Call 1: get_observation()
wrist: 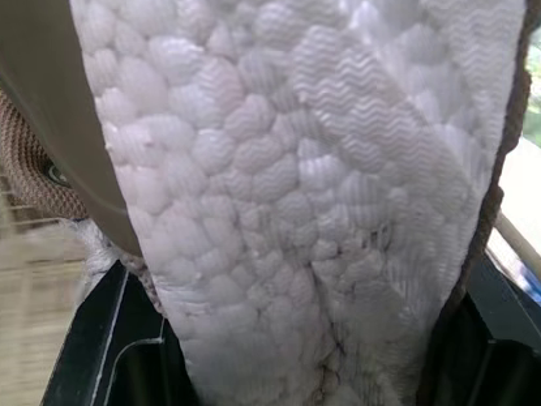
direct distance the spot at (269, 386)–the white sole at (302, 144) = 3.2 centimetres
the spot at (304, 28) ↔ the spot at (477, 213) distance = 3.0 centimetres
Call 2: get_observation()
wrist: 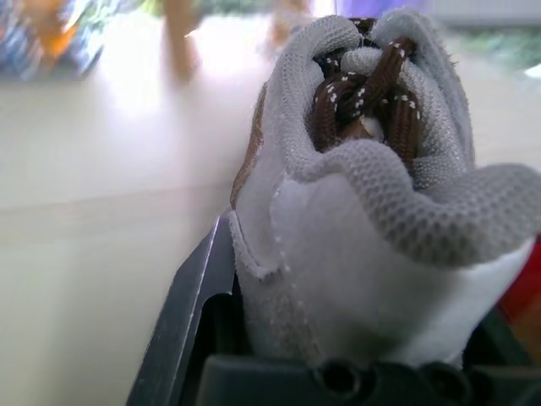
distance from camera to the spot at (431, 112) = 6.8 centimetres
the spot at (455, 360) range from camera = 6.3 centimetres
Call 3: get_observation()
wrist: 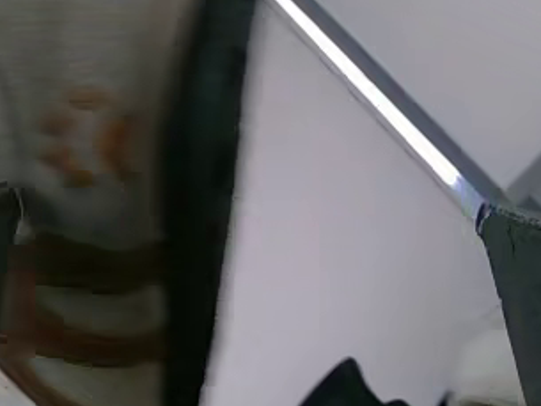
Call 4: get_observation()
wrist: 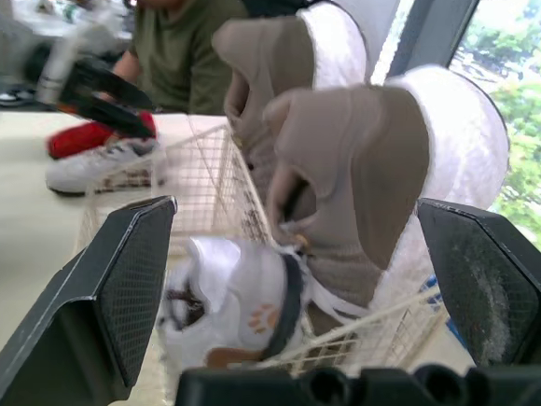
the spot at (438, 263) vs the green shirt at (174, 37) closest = the spot at (438, 263)
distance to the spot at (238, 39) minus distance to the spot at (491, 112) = 9.3 centimetres
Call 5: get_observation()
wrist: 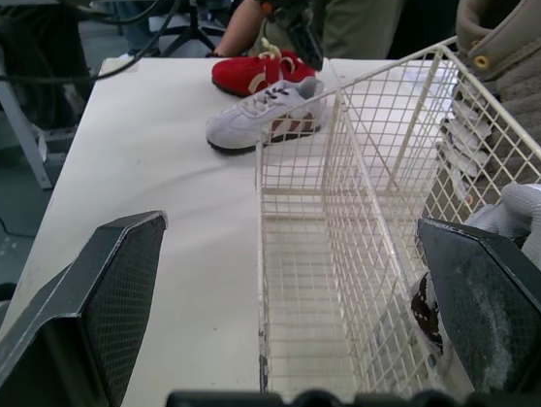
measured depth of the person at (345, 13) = 80.4 centimetres
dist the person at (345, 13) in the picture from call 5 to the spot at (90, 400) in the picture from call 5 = 88.0 centimetres
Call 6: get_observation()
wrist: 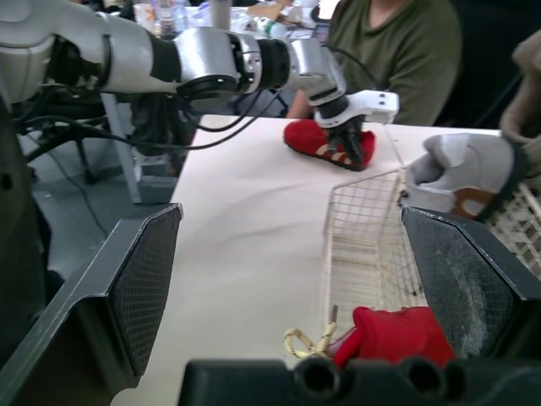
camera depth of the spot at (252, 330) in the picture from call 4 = 20.4 centimetres
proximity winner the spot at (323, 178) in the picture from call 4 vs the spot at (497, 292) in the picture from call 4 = the spot at (497, 292) in the picture from call 4
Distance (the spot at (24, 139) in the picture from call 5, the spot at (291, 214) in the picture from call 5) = 138.4 centimetres
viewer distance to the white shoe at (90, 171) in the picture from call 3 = 10.1 centimetres
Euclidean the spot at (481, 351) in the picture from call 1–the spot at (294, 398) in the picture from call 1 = 2.5 centimetres
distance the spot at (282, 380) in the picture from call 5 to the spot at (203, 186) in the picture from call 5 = 21.7 centimetres
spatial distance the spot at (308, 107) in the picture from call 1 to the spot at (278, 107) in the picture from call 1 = 0.4 centimetres
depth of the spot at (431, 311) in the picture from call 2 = 5.4 centimetres
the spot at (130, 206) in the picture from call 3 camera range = 10.3 centimetres
